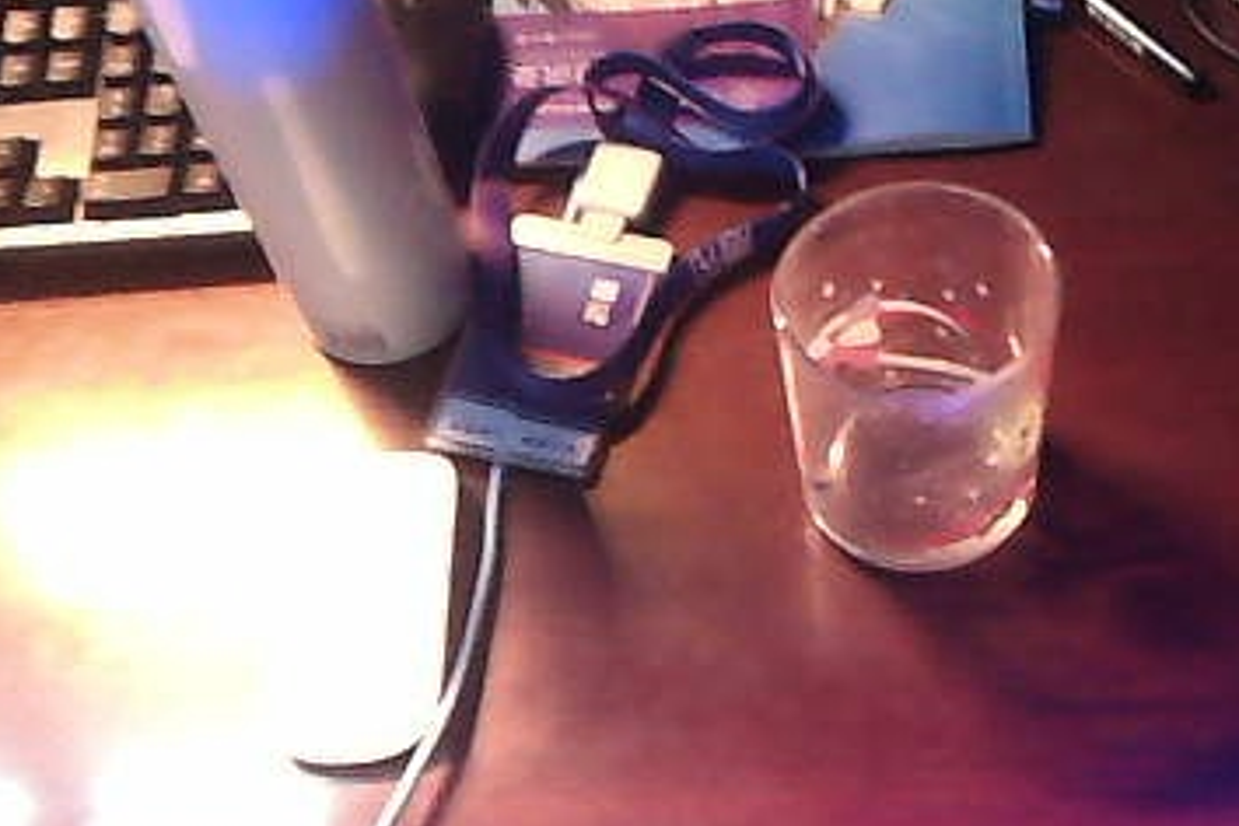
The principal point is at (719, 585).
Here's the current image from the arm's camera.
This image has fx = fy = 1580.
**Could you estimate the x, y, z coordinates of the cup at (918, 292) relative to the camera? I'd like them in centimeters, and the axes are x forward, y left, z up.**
(47.4, -5.9, 8.7)

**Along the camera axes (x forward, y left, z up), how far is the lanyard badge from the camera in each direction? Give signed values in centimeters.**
(55.9, 4.7, 10.1)

